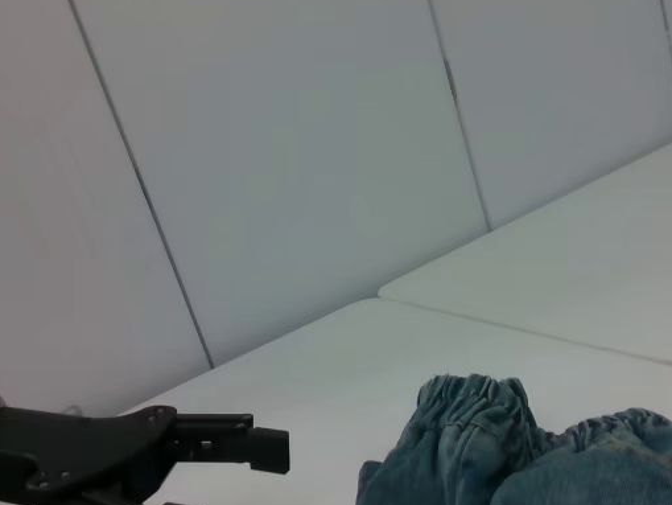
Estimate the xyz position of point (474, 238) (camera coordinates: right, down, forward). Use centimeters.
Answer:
(17.4, -1.7, 99.8)

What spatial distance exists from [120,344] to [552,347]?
43.1cm

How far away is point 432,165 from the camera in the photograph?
953mm

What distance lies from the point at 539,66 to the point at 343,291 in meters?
0.381

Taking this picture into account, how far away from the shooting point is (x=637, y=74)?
1.078 meters

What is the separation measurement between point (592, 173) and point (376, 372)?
0.521 meters

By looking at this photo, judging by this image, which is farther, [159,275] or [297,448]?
[159,275]

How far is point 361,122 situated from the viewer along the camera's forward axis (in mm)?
902

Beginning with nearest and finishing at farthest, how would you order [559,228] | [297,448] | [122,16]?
[297,448] → [122,16] → [559,228]

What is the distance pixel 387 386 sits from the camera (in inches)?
26.60

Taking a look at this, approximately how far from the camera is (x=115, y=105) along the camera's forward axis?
2.566 ft

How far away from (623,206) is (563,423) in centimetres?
47.6

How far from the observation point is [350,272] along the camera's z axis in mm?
927

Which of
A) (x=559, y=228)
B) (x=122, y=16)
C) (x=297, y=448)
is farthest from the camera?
(x=559, y=228)

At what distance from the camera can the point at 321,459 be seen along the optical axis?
0.594m

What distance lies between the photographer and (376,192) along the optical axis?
0.925 m

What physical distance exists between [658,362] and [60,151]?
1.823 feet

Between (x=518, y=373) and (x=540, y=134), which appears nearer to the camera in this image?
(x=518, y=373)

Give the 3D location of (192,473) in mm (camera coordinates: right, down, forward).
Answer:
(-113, 174, 640)

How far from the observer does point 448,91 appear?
94.7 cm

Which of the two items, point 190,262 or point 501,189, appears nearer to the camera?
point 190,262

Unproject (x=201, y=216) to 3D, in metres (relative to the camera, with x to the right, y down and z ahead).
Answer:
(-0.140, -0.038, 0.838)

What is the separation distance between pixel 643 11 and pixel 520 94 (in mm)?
231
